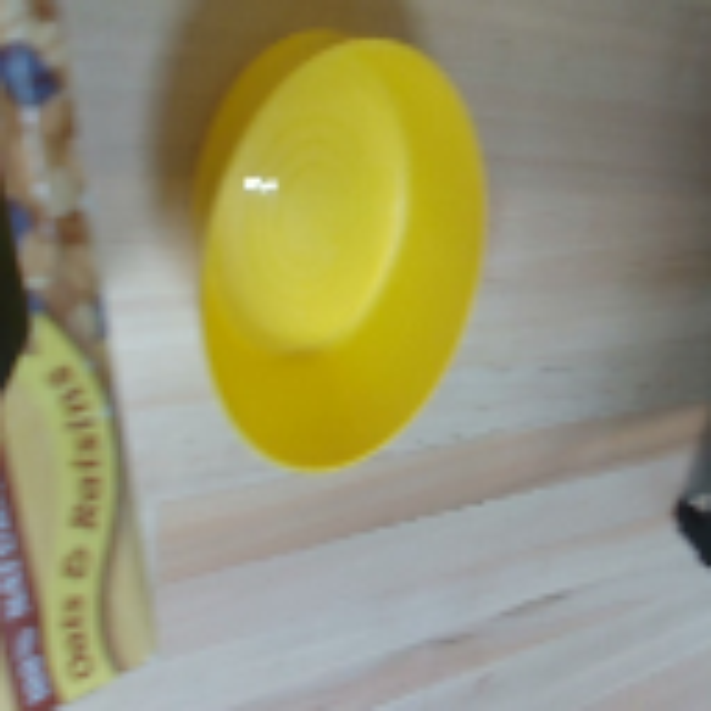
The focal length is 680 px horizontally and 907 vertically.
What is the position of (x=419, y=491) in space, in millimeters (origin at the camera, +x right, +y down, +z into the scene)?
(35, 58, 382)

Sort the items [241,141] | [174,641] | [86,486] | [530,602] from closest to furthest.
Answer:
[86,486]
[241,141]
[174,641]
[530,602]

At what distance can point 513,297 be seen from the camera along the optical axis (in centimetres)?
36.1

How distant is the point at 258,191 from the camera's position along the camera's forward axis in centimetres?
27.9

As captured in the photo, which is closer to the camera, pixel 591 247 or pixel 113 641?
pixel 113 641

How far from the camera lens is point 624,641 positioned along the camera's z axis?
21.72 inches

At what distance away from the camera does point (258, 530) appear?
340 millimetres

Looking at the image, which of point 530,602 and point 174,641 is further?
point 530,602

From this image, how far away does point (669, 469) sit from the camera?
490 millimetres

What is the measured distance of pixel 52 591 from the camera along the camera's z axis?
5.91 inches

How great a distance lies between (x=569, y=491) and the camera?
446 millimetres

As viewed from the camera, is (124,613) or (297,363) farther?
(297,363)

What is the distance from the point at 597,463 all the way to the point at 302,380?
236 millimetres

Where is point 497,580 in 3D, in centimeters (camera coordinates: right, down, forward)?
(9.1, 11.0, 44.6)

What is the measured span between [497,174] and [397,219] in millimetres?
54

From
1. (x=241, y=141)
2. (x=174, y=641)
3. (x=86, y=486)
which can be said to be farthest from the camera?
(x=174, y=641)

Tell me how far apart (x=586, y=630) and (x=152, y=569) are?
342 mm

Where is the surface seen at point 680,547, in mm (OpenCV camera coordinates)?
(252, 113, 539)

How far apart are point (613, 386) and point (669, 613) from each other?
0.226m

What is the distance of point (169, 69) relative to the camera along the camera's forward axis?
0.247 metres

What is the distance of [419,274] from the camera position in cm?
31.0

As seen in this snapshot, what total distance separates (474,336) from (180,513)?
0.529ft

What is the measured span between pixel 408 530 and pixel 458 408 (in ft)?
0.202
